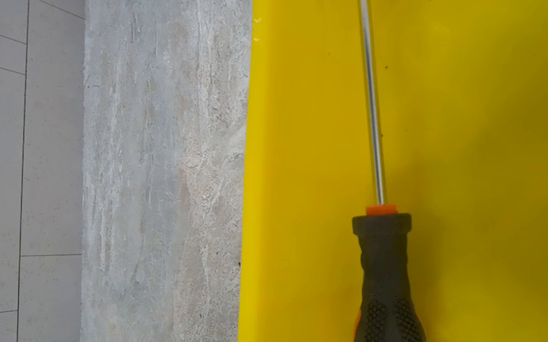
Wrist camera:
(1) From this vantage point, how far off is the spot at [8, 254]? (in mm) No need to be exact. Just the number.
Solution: 489
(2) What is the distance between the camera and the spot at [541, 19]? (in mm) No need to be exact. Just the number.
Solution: 122
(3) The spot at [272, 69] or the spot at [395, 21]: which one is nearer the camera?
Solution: spot at [272, 69]
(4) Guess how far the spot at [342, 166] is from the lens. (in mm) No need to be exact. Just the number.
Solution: 147
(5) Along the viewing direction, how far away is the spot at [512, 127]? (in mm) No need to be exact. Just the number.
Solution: 125
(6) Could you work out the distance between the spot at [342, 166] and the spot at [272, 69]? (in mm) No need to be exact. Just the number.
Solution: 45
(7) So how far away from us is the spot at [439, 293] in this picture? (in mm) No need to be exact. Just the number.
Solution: 139
